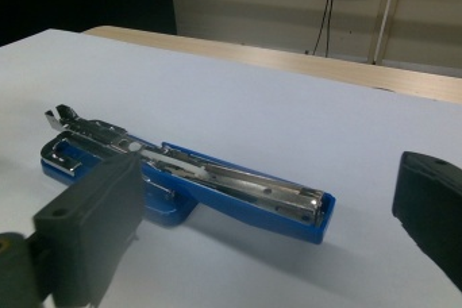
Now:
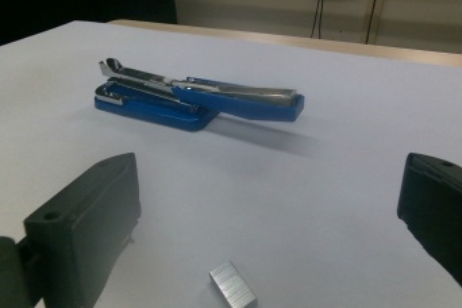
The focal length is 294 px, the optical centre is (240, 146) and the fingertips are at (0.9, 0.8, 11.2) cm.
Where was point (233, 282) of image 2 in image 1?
out of view
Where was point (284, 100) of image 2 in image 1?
[306, 211]
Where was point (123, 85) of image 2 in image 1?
[77, 147]
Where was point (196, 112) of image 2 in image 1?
[172, 200]
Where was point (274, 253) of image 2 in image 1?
out of view
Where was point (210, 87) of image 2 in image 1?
[192, 166]
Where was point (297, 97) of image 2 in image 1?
[325, 202]
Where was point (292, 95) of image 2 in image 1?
[319, 201]
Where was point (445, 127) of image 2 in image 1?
out of view
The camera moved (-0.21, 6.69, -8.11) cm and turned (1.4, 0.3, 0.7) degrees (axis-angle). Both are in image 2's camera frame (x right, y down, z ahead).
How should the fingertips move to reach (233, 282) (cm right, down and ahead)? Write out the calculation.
In image 1: out of view, so can't triangulate
Depth ≈ 14.4 cm
Right of the camera = (x − centre x) × depth ÷ focal length = (233 − 240) × 14.4 ÷ 294 = -0.3 cm
Down from the camera = (y − centre y) × depth ÷ focal length = (282 − 146) × 14.4 ÷ 294 = 6.7 cm
Offset = (right, down, depth) − fingertips = (-0.3, 6.7, 14.4) − (0.9, 0.8, 11.2) = (-1.2, 5.9, 3.2) cm
Between the fingers? no
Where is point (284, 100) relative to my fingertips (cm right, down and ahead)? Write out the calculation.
In image 1: (306, 211)
Lens distortion: small
Without the rotation = (306, 211) rotated by (-1.4, -0.3, -0.7) degrees = (306, 218)
Parallax in y = 218 − 100 = 118 px
Pixels from centre = 218 − 146 = 72 px
Depth = (focal length × move down − pixels from centre × move ahead) ÷ parallax = (294 × 6.69 − 72 × (-8.11)) ÷ 118 = (1966.86 − (-583.92)) ÷ 118 = 2550.78 ÷ 118 = 21.6 cm
Right of the camera = (x − centre x) × depth ÷ focal length = (284 − 240) × 21.6 ÷ 294 = 3.2 cm
Down from the camera = (y − centre y) × depth ÷ focal length = (100 − 146) × 21.6 ÷ 294 = -3.4 cm
Offset = (right, down, depth) − fingertips = (3.2, -3.4, 21.6) − (0.9, 0.8, 11.2) = (2.3, -4.2, 10.4) cm
Between the fingers? no
